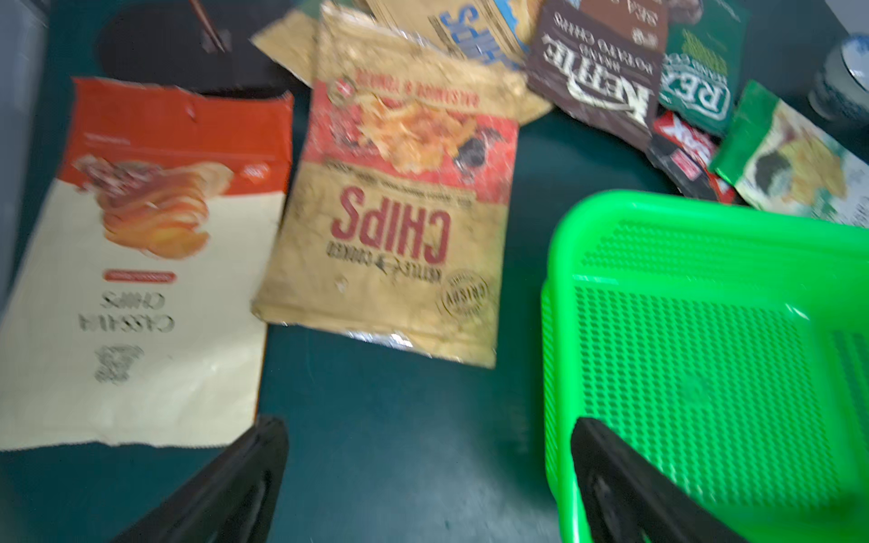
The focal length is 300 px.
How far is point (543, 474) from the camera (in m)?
0.256
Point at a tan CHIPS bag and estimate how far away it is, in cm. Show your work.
Position in the image: (384, 270)
Edge pixels: (372, 341), (439, 51)
Apparent span = sqrt((439 - 372)**2 + (341 - 51)**2) = 298 px
Actual span ~ 27.1 cm
Distance = focal length * actual span / apparent span = 300 * 27.1 / 298 = 27.3 cm
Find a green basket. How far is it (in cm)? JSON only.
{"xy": [707, 304], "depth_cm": 30.2}
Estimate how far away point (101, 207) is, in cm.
25.4
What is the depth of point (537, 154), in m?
0.340
